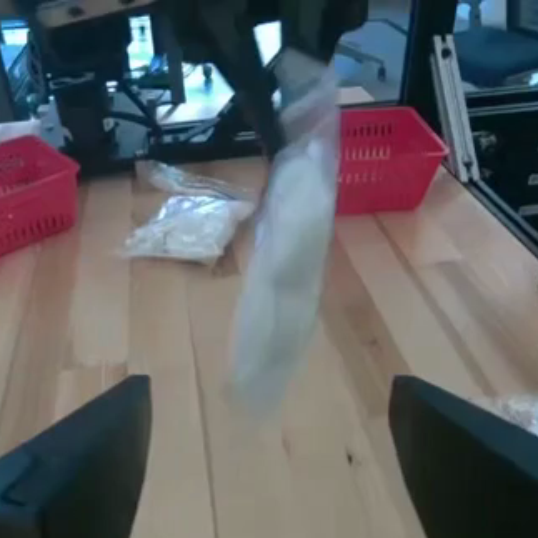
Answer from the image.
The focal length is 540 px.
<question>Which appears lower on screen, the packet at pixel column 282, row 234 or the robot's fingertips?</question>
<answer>the robot's fingertips</answer>
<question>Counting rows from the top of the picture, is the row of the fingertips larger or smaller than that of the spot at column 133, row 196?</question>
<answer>larger</answer>
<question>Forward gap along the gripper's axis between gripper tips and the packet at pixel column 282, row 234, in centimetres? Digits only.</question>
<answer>4.9</answer>
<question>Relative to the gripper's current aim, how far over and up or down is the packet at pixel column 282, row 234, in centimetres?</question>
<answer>right: 0.3 and up: 2.3</answer>
